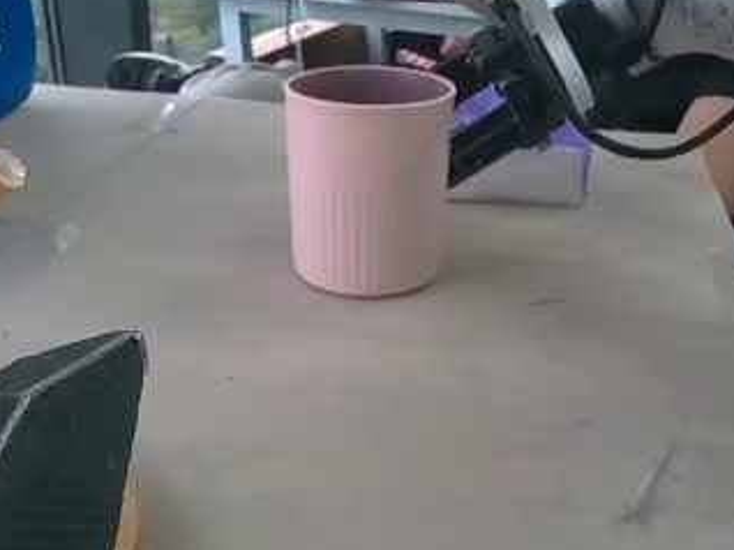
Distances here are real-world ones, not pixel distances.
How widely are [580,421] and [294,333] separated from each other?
0.414 feet

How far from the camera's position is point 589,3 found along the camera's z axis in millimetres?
454

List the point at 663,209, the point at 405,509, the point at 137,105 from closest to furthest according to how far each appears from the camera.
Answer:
1. the point at 405,509
2. the point at 663,209
3. the point at 137,105

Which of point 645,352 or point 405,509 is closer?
point 405,509

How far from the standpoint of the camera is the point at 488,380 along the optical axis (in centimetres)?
36.4

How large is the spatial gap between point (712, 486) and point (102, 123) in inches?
19.38

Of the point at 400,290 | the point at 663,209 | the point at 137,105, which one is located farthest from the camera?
the point at 137,105

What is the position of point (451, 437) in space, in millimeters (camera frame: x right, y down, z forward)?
(31, 59, 328)

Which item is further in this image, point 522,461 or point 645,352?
point 645,352

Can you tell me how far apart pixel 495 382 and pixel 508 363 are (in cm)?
1.6

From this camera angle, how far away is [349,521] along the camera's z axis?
0.29 m

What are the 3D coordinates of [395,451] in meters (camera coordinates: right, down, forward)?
(0.010, 0.062, 0.320)

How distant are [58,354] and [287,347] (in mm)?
298

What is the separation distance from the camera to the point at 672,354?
0.39 metres

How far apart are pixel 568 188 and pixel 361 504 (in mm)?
301

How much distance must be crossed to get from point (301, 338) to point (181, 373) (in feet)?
0.18

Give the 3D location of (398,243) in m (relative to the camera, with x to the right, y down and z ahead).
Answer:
(0.014, -0.014, 0.415)

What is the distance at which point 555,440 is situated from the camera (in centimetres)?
32.8

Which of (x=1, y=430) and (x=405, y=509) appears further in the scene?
(x=405, y=509)

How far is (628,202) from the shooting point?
1.768 feet

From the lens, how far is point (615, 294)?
0.43 m

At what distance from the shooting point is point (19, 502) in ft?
0.23

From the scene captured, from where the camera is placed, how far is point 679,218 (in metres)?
0.52
